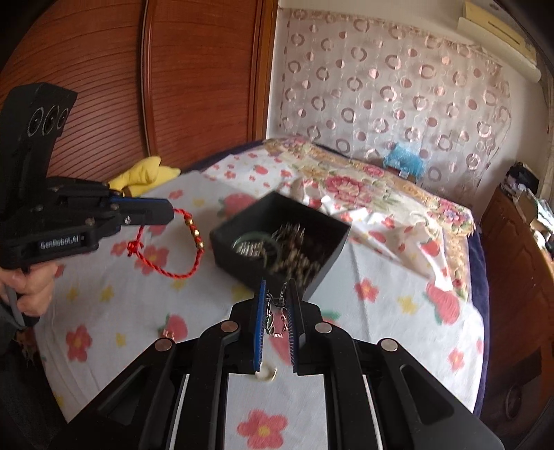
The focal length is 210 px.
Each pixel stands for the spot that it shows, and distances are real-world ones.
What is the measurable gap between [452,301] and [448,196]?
1834 mm

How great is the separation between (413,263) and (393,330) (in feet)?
1.635

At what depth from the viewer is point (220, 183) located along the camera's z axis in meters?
0.431

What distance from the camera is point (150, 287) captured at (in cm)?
23.3

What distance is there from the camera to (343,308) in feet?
0.770

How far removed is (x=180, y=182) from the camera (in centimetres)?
43.0

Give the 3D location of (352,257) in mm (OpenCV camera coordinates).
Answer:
(112, 36, 296)

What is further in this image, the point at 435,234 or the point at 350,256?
the point at 435,234

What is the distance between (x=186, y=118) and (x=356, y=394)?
1091mm

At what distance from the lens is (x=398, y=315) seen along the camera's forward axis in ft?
0.737

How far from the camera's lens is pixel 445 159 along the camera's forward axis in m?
1.348

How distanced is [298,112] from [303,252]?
2093 mm

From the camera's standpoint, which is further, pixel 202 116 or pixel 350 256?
pixel 202 116

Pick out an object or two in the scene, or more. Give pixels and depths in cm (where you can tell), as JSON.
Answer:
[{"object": "red cord bracelet", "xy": [166, 249]}, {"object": "black open box", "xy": [277, 242], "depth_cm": 29.5}]

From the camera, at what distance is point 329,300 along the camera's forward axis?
24.2 centimetres

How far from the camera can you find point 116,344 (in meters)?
0.167

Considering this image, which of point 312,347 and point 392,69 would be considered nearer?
point 312,347

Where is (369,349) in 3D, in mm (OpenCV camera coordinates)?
(37, 46, 69)
